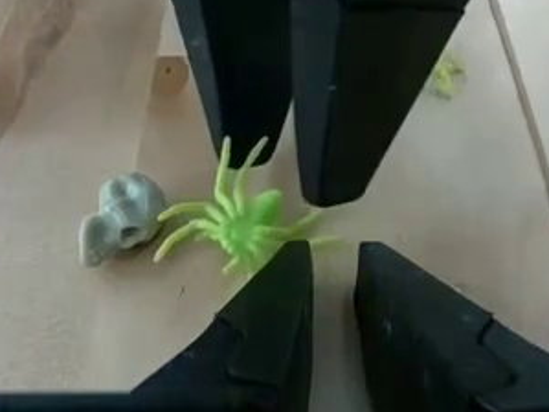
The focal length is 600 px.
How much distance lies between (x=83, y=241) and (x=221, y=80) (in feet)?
0.129

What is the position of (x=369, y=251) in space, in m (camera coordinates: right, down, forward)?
(0.016, 0.008, 0.103)

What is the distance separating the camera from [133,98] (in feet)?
0.461

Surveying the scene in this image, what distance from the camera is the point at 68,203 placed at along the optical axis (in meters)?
0.126

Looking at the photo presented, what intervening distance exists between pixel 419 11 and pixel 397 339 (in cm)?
4.7

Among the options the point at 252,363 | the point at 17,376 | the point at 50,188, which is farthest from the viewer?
the point at 50,188

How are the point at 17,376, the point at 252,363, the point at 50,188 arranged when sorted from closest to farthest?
the point at 252,363 < the point at 17,376 < the point at 50,188

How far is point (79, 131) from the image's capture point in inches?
5.36

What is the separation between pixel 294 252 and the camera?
3.98 inches

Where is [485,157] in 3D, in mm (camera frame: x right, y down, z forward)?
(44, -10, 124)

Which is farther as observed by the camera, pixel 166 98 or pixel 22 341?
pixel 166 98

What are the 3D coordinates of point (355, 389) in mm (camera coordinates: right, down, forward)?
(14, 31, 102)

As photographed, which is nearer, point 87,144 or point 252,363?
point 252,363

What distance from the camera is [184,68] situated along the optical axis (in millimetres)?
144

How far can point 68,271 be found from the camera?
118 millimetres

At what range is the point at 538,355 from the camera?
0.218 feet

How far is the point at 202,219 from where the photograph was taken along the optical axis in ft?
0.390

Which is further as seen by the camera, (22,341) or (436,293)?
(22,341)

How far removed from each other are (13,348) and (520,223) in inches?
3.86

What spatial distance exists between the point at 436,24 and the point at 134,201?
6.4cm

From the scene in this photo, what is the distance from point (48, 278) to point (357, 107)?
6.9 centimetres

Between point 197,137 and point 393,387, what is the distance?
0.234 ft

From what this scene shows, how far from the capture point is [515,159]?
0.404 feet
